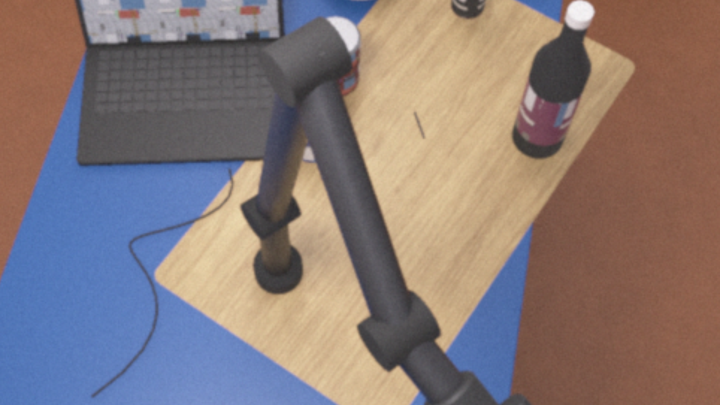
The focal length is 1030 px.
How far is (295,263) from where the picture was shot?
1391mm

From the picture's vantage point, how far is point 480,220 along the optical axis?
4.805 feet

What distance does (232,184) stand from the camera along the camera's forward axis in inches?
58.19

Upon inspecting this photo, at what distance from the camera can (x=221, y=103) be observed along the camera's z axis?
1.529m

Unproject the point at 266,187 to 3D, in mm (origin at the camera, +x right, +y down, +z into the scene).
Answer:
(-101, -16, 1106)

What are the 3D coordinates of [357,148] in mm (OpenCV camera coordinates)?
(-2, -44, 849)

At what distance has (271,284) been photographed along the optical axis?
1.379 meters

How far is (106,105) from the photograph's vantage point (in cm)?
152.4

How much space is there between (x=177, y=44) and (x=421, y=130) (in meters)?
0.400

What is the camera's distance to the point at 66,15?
258.9 centimetres

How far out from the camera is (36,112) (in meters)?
2.459

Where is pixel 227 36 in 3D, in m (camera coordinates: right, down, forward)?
(-0.202, -0.254, 1.568)

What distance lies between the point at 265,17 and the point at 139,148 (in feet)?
0.898

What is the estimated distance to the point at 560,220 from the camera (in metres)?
2.358
